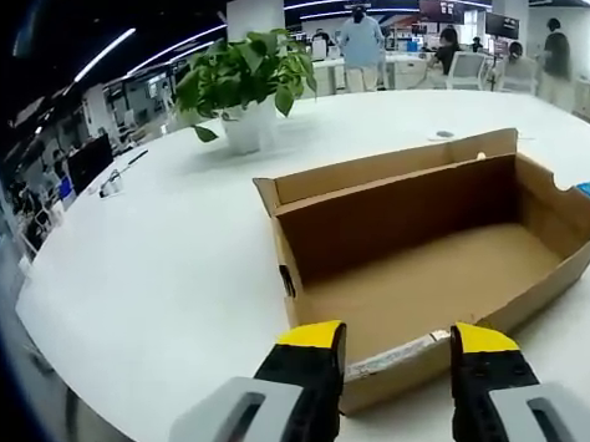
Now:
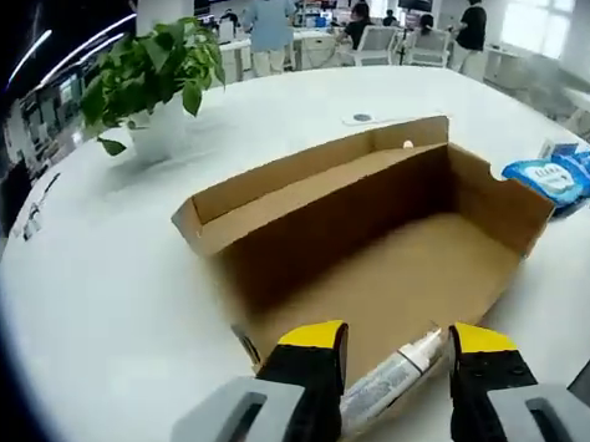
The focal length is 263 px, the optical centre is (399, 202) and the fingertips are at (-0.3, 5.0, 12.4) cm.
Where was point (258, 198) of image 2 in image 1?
[336, 189]
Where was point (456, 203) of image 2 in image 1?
[520, 215]
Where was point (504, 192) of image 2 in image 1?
[565, 202]
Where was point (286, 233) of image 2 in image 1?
[348, 213]
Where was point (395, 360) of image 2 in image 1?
[423, 342]
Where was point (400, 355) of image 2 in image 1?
[431, 338]
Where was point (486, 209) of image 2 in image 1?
[547, 222]
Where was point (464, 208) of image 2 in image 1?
[527, 219]
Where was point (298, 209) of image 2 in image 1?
[359, 192]
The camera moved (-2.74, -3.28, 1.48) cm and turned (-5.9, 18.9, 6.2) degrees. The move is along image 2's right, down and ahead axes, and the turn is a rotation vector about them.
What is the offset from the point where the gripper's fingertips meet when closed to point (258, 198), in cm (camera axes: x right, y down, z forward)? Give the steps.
Same point in image 1: (336, 189)
Lens distortion: too large to triangulate
Depth by eye ≈ 31.2 cm
Right of the camera ≈ -18.7 cm
Down from the camera ≈ -0.6 cm
From the fingertips = (right, down, depth) - fingertips = (-18.7, -0.6, 31.2) - (-0.3, 5.0, 12.4) = (-18.4, -5.6, 18.8) cm
Is that point where the fingertips would close? no
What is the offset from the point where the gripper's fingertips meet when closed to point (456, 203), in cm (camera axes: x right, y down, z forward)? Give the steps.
Same point in image 1: (520, 215)
Lens distortion: too large to triangulate
Depth by eye ≈ 34.4 cm
Right of the camera = (x - centre x) × depth / focal length = (456 - 399) × 34.4 / 263 = 7.5 cm
Down from the camera = (y - centre y) × depth / focal length = (203 - 202) × 34.4 / 263 = 0.1 cm
From the fingertips = (right, down, depth) - fingertips = (7.5, 0.1, 34.4) - (-0.3, 5.0, 12.4) = (7.8, -4.9, 22.0) cm
Is that point where the fingertips would close? no
